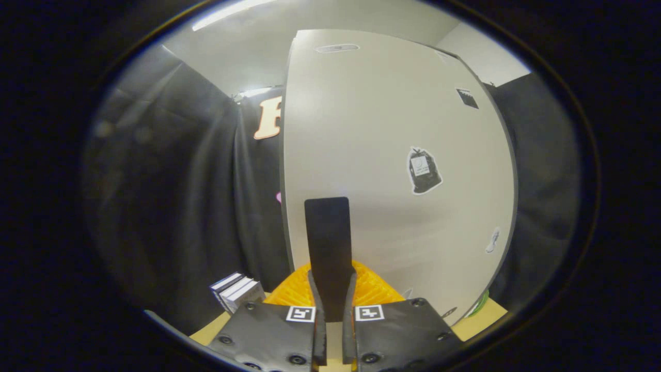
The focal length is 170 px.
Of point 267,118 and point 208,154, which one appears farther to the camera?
point 267,118

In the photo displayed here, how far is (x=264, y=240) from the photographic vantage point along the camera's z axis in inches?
29.43

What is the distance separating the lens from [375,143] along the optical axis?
155 mm

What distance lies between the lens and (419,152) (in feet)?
0.511

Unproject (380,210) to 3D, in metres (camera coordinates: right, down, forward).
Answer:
(0.043, 0.019, 0.155)

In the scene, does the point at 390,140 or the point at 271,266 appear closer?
the point at 390,140

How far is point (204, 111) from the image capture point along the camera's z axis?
554 millimetres

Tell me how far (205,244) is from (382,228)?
0.741m

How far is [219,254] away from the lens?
1.943 ft

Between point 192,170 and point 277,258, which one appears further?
point 277,258

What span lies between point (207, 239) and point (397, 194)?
76.4cm

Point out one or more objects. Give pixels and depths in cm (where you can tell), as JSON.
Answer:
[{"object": "dark bag", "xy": [423, 170]}, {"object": "small dark square sticker", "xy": [467, 98]}, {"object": "light wooden tabletop", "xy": [211, 330]}, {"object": "shoe cabinet door", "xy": [392, 155], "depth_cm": 15.6}]

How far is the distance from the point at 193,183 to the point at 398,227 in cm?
76.5

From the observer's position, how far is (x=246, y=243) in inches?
29.05

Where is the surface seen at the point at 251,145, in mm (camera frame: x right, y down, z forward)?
(-444, -288, 789)

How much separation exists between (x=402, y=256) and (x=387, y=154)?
120 mm

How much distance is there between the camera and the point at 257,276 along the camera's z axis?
72.1cm

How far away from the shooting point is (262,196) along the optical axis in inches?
30.01
